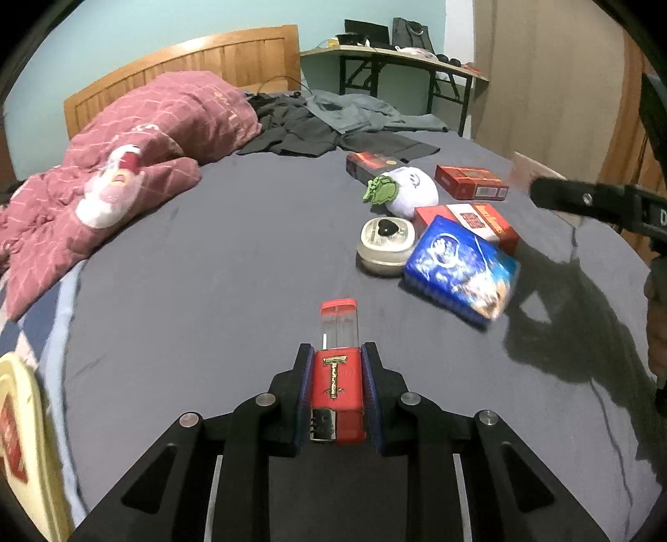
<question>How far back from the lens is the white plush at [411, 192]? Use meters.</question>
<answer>0.228 meters.</answer>
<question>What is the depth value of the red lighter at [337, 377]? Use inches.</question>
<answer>4.2 inches.</answer>
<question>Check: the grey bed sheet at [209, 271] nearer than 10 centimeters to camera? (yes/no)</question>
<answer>No.</answer>
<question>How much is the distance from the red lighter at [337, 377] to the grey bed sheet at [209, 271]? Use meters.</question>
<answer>0.152 meters.</answer>
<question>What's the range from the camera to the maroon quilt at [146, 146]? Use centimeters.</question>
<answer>23.3 centimeters.</answer>
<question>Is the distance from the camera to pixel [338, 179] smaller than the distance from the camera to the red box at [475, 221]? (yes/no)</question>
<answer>No.</answer>
